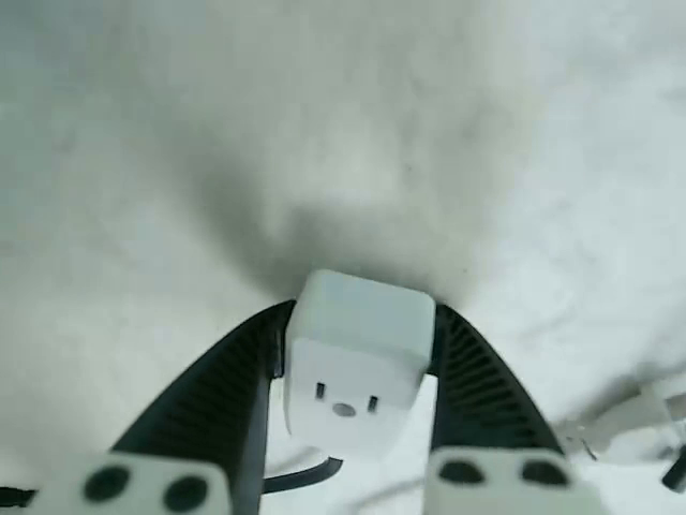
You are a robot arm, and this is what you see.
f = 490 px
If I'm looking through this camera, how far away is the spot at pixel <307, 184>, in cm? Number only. 10.6
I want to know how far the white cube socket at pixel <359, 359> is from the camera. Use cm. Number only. 10.7
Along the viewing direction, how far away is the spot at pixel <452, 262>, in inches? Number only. 4.5
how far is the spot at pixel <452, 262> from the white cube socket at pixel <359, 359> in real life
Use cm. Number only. 3.1
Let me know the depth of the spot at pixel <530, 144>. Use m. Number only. 0.093
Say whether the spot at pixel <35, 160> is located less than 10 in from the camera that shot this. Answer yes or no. yes
